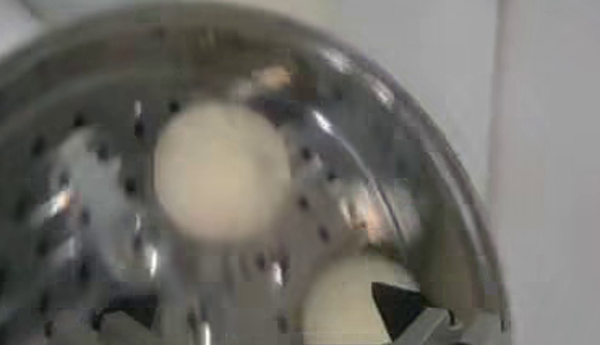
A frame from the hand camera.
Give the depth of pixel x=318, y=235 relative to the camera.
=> 0.324 m
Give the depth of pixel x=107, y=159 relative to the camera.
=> 0.285 m
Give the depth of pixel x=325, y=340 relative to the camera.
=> 0.295 m
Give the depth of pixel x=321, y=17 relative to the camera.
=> 0.291 m
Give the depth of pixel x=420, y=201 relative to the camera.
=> 0.315 m
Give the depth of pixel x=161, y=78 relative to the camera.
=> 0.291 m
